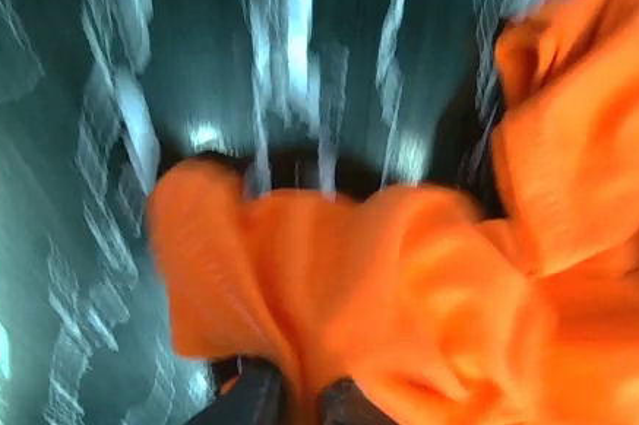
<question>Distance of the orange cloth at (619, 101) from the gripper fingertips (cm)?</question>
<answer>15.8 centimeters from the fingertips.</answer>
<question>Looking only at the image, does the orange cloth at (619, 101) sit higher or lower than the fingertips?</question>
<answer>In the image, the orange cloth at (619, 101) appears higher than the fingertips.</answer>
